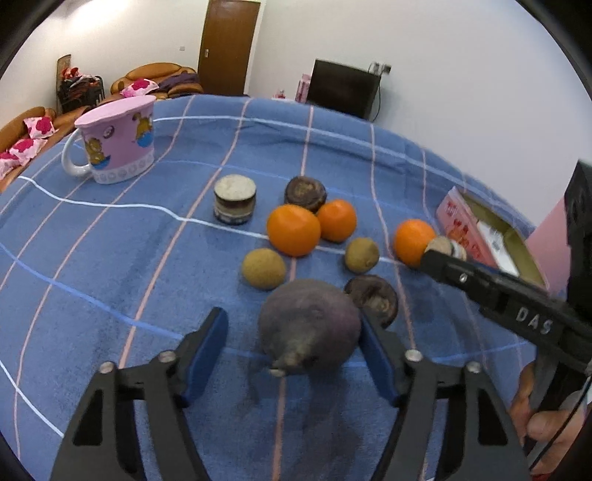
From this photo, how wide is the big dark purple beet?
roughly 1.8 inches

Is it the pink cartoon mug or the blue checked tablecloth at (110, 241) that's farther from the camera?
Probably the pink cartoon mug.

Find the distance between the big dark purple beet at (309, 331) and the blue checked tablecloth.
Close to 6.3 inches.

